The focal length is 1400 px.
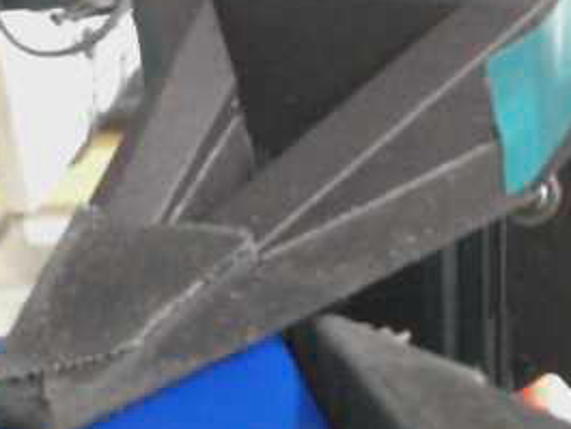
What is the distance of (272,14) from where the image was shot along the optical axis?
7.63 inches

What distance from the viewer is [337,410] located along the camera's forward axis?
0.458 feet

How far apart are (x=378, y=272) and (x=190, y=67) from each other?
41 millimetres

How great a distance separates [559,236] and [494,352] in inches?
0.83

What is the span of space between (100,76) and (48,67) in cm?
9.6

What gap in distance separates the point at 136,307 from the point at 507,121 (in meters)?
0.06

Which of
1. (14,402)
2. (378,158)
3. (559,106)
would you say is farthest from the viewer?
(559,106)

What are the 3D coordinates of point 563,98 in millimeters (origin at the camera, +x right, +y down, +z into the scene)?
(36, -15, 189)

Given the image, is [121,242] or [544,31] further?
[544,31]

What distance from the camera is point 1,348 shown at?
0.487 feet

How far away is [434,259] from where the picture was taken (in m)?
0.21

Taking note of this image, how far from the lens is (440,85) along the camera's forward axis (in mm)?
172

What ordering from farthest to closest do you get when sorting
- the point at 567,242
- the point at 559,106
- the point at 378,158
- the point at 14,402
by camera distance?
the point at 567,242
the point at 559,106
the point at 378,158
the point at 14,402

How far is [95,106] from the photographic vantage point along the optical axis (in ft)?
3.44

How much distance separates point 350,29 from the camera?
0.624ft

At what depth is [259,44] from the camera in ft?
0.64

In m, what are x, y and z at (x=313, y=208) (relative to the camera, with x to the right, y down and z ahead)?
(0.003, -0.001, 0.159)

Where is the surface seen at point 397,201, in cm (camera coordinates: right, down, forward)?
(1.3, -0.1, 16.4)

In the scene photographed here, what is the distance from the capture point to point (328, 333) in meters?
0.15

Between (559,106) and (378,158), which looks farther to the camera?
(559,106)

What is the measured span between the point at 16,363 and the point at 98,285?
1.3cm

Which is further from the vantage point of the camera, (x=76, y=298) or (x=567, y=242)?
(x=567, y=242)

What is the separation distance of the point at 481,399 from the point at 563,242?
110 mm
